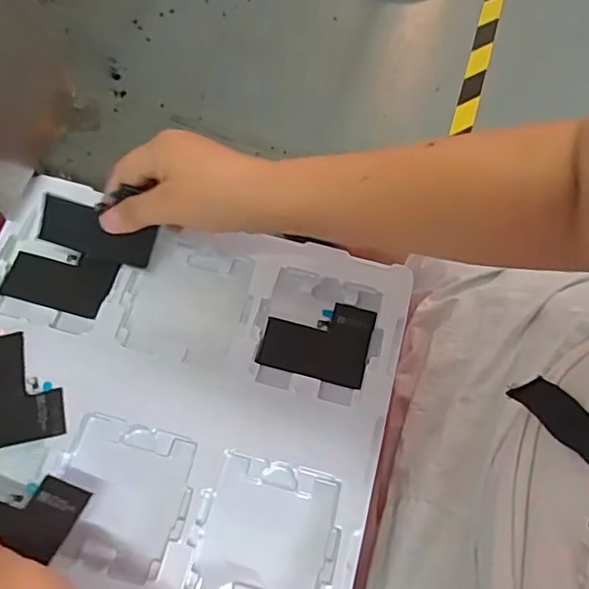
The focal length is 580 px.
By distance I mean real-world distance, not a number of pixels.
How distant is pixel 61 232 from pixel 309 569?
0.278 m

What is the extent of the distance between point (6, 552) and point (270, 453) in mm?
162

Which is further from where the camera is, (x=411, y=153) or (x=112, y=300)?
(x=112, y=300)

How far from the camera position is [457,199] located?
1.075 ft

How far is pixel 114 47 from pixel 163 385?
3.414ft

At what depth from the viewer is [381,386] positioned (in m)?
0.412

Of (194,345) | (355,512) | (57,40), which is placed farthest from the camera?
(57,40)

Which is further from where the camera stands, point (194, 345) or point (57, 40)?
point (57, 40)

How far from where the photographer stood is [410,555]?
15.76 inches

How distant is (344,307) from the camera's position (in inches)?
17.29

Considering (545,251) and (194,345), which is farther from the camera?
(194,345)

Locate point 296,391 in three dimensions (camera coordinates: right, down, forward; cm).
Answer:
(0.2, 6.8, 41.1)

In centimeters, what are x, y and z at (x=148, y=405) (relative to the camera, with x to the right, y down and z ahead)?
(-10.0, 7.6, 40.3)

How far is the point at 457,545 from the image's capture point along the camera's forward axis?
0.390 metres

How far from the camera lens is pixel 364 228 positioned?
0.353m

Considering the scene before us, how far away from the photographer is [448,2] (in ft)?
4.376

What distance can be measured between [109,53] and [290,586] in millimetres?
1154

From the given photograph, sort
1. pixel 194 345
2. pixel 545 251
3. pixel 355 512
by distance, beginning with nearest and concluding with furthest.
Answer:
pixel 545 251, pixel 355 512, pixel 194 345

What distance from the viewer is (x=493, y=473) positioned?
1.329 ft

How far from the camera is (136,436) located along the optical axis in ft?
1.310

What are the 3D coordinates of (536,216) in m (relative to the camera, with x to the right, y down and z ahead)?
(0.135, -0.044, 0.318)

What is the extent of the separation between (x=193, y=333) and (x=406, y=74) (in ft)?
3.433

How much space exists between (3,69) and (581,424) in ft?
3.656
